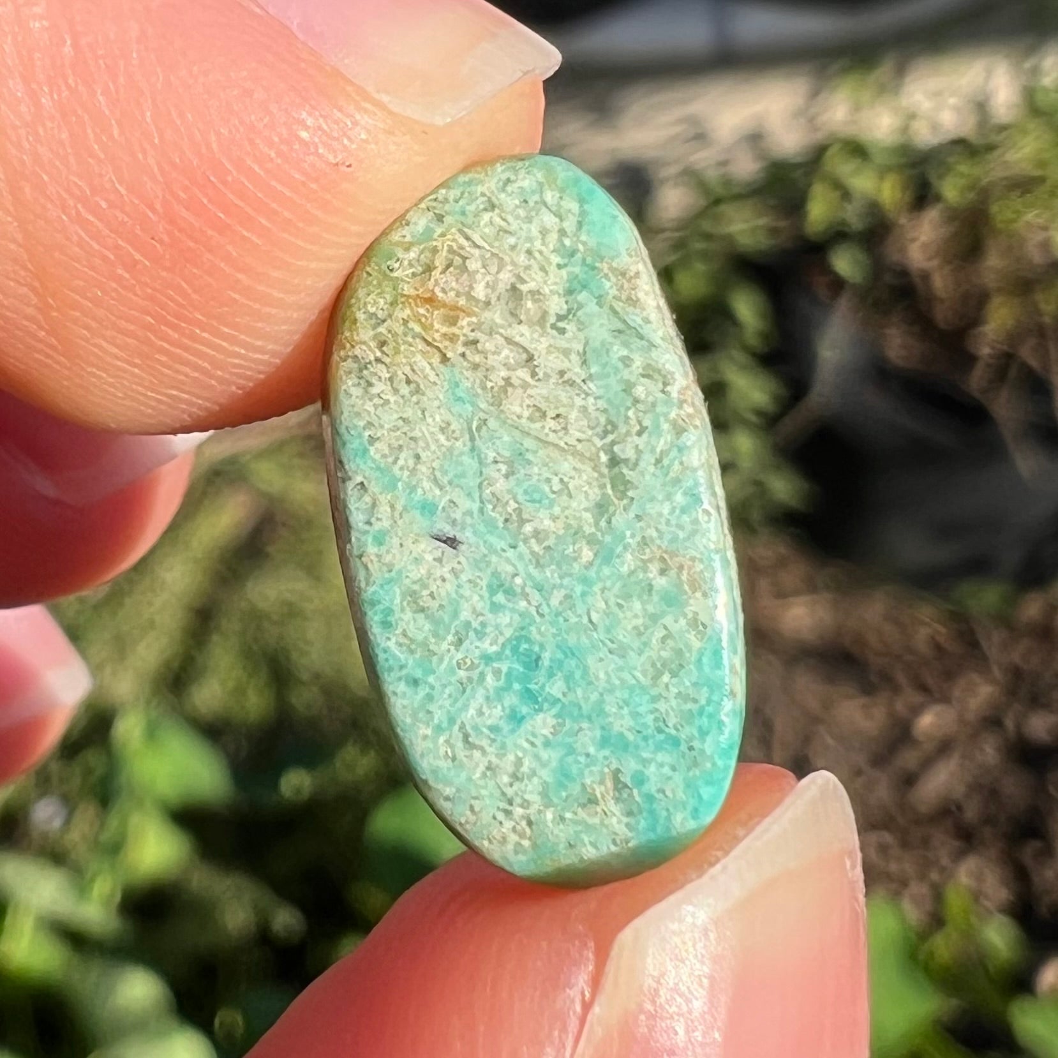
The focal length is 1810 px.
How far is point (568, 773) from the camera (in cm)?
5.7
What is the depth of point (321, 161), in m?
0.057
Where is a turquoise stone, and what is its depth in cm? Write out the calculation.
Pixel: (538, 527)
Endpoints: (475, 173), (596, 881)
Span in the image = sqrt((596 - 475)**2 + (881 - 173)**2) = 718 px
Actual span ~ 2.2 cm
Distance from the camera = focal length * actual span / span in the image = 1810 * 2.2 / 718 = 5.5 cm
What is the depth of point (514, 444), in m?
0.057
